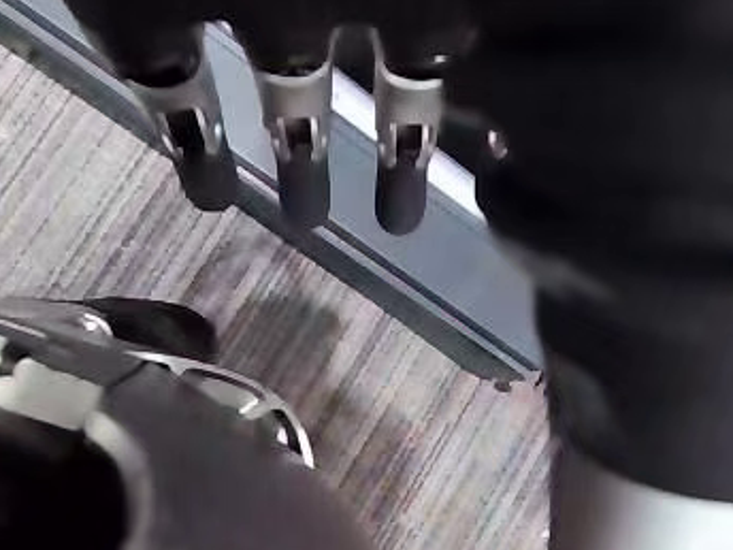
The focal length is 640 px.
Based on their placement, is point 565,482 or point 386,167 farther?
point 386,167

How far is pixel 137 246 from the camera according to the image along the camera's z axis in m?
0.592

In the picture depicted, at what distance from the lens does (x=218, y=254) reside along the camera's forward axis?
60.7 centimetres

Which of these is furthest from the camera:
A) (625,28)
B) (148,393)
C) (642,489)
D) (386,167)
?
(386,167)

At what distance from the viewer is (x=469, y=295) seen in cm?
48.9

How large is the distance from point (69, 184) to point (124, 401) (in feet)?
1.696

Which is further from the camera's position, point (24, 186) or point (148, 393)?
point (24, 186)

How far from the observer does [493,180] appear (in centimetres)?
7.9

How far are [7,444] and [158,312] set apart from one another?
0.465 meters

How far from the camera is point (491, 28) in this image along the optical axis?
6.6 cm

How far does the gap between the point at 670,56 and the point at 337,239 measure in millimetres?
429

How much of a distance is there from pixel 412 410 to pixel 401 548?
13.8 centimetres

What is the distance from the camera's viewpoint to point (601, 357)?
7.2 centimetres

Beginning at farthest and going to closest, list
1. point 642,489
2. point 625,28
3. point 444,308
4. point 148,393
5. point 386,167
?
point 444,308
point 386,167
point 148,393
point 642,489
point 625,28

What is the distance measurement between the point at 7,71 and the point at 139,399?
56.3 cm

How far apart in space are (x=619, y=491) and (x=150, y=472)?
0.210 ft

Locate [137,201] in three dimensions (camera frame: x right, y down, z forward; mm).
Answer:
(-204, -63, 597)

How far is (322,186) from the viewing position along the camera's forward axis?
7.47 inches

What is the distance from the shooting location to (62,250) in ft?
1.890

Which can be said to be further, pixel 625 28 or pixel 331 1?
pixel 331 1

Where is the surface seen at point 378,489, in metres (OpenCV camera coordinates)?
(0.012, 0.209, 0.609)

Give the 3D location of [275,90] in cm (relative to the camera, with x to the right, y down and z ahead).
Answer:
(-1.9, -3.9, 14.8)

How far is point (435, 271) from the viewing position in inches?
19.12
